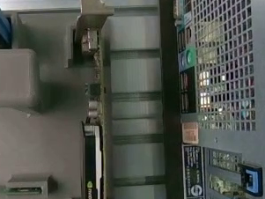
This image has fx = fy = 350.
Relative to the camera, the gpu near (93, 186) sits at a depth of 9.4 inches.
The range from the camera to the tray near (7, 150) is 11.9 inches.
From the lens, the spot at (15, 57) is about 6.8 inches away.
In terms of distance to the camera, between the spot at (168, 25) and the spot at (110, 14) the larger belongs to the spot at (168, 25).
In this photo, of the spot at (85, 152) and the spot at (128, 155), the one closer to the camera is the spot at (85, 152).
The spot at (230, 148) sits 8.8 inches from the camera.
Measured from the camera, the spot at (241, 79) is 8.3 inches away.
